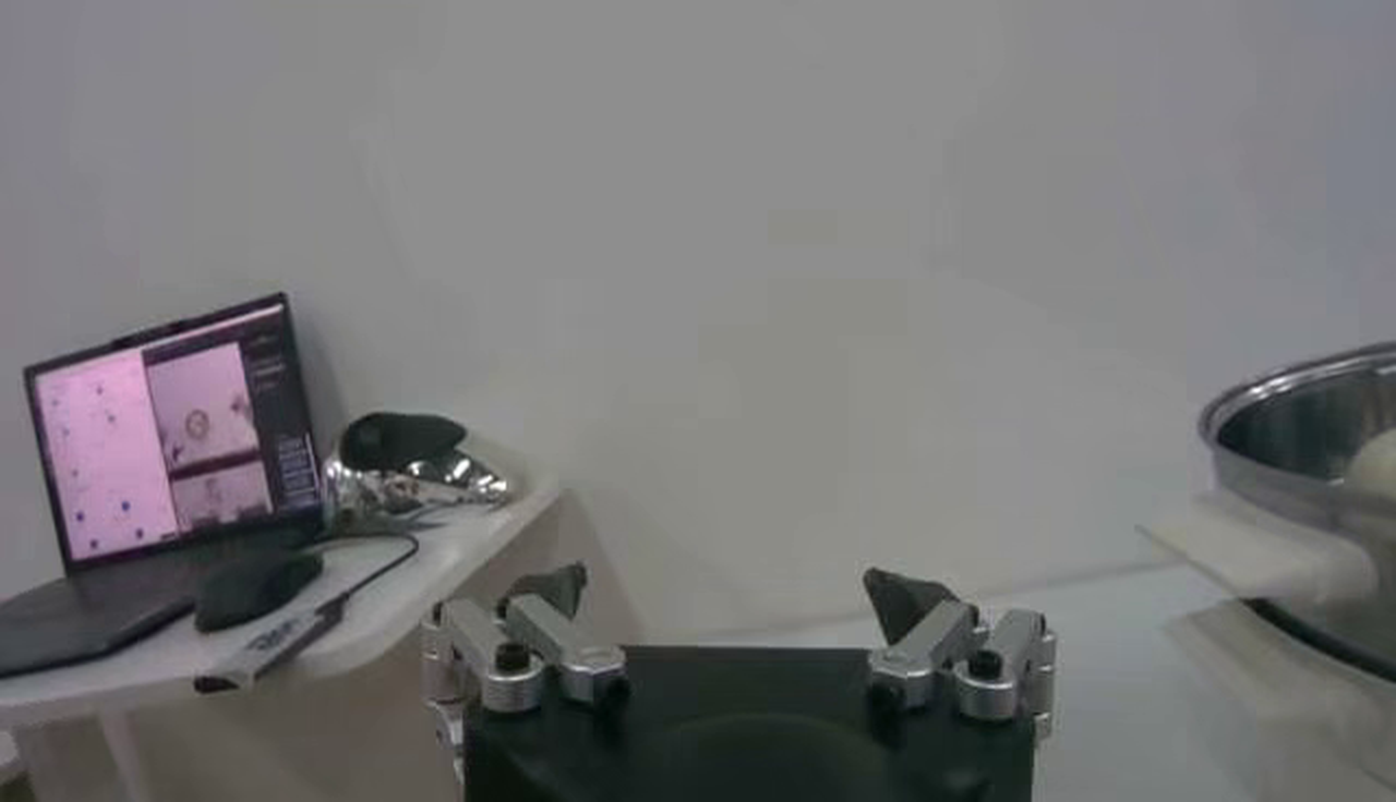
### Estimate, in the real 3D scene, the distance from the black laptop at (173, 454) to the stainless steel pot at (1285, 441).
~38.2 inches

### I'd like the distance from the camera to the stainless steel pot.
~15.5 inches

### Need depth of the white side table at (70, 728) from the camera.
~34.1 inches

